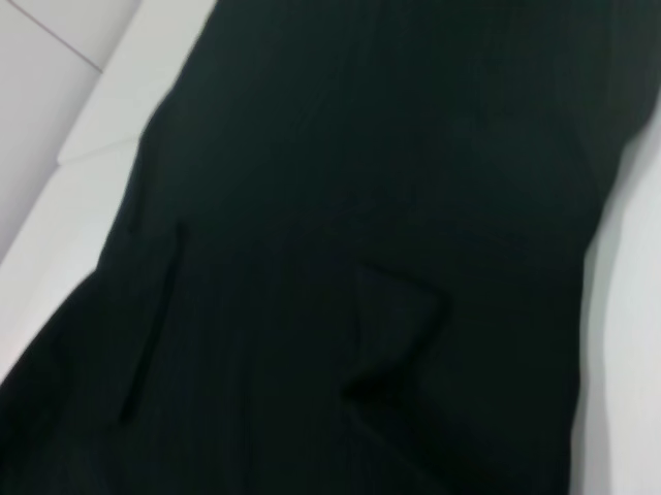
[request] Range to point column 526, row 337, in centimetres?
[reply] Somewhere near 28.1 cm.
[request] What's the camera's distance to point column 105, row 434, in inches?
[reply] Depth: 17.5 in.
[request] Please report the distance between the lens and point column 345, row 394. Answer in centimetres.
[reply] Depth: 32.4 cm.
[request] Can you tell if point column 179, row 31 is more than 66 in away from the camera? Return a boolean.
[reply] false
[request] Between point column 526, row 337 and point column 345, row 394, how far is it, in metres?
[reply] Estimated: 0.098 m.
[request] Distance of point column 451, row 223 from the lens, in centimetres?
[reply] Approximately 33.7 cm.
